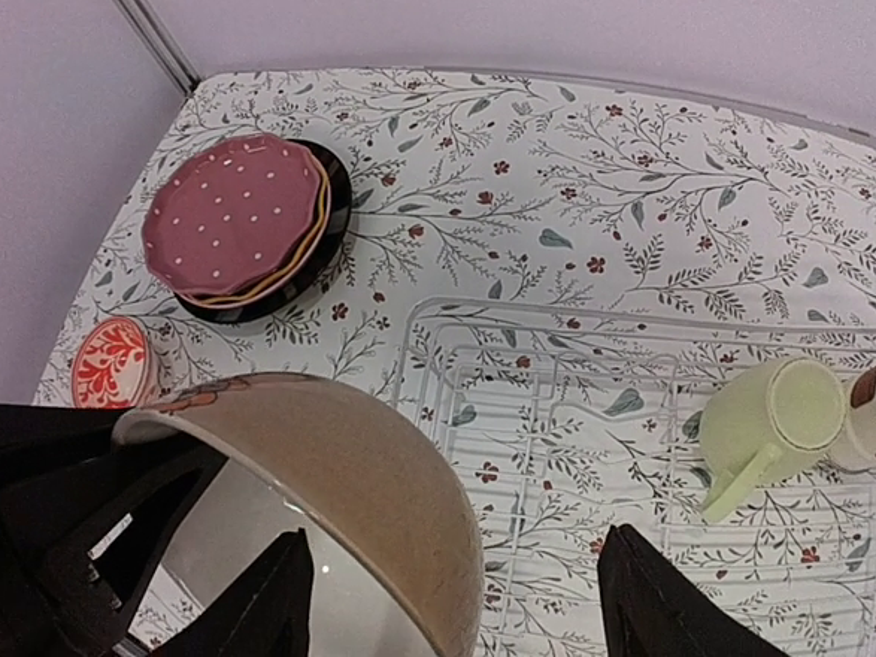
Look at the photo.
Q: would the pale green cup travel farther from the camera or closer to it on its way to the tan bowl @ column 348, row 462?
A: closer
Q: Horizontal direction for moving the dish rack @ column 563, row 411 to the pale green cup? (left/right)
A: right
Q: Should the gripper move to the right or to the left in order to pull away from the tan bowl @ column 348, row 462?
A: right
Q: Which way, closer to the camera or farther from it, must the pale green cup be carried to arrive at the dish rack @ column 563, row 411?
A: farther
Q: For the gripper to move toward the tan bowl @ column 348, row 462, is the correct image-space direction up or down?
A: up
